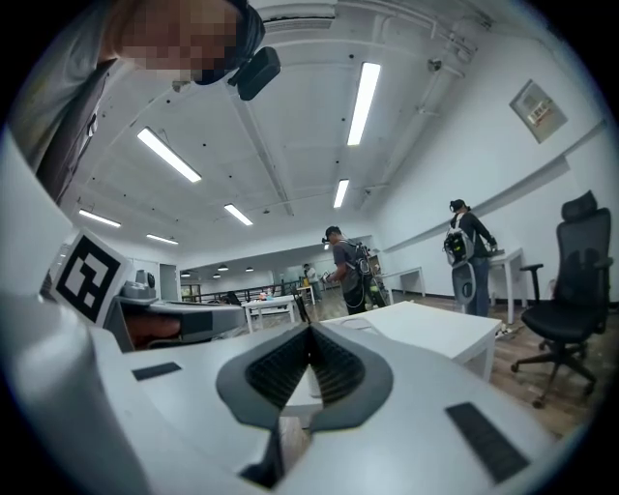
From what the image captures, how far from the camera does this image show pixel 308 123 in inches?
78.15

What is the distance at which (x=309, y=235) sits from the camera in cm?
477.7

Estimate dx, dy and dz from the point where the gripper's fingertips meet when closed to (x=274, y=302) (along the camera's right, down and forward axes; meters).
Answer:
(-0.560, 0.766, 2.032)

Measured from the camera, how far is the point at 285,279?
5146 mm

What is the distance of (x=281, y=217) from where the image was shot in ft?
15.858

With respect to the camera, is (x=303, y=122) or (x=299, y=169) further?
(x=299, y=169)

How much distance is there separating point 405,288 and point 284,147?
4575 mm

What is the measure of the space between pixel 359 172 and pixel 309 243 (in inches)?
101.14

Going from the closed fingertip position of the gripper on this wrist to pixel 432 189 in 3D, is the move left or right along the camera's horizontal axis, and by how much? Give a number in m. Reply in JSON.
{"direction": "right", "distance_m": 2.202}

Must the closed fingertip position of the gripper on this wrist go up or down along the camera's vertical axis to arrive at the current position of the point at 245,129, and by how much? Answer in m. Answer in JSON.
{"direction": "up", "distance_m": 1.962}

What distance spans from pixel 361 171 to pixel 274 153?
2.057 metres

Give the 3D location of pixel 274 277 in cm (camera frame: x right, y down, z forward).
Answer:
(-133.1, 104.7, 513.4)

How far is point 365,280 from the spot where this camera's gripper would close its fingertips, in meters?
1.565

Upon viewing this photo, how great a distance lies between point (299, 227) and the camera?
480.5cm

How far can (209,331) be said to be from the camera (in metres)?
0.125

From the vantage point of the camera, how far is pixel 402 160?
8.451 ft

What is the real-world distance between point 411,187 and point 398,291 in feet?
9.975

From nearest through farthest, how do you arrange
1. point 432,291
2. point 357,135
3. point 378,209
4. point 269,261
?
1. point 357,135
2. point 432,291
3. point 378,209
4. point 269,261

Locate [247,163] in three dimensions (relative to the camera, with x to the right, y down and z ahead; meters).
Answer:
(-1.347, -1.804, 2.676)

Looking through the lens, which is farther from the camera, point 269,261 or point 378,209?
point 269,261

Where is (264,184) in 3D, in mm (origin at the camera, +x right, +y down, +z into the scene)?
(-1167, -1636, 3392)

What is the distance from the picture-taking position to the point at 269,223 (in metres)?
4.790

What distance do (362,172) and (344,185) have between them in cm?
80.0

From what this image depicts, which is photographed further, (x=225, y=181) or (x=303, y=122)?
(x=225, y=181)

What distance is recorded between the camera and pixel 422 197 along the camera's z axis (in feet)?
7.813

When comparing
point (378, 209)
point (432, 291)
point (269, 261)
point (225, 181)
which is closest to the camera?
point (432, 291)

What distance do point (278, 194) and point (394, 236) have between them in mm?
3360
